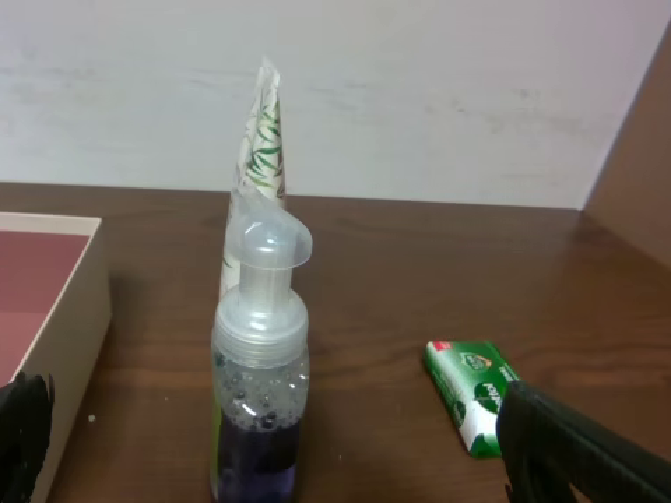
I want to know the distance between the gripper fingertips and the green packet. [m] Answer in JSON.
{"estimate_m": 0.27}

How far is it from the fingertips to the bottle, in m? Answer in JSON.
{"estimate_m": 0.09}

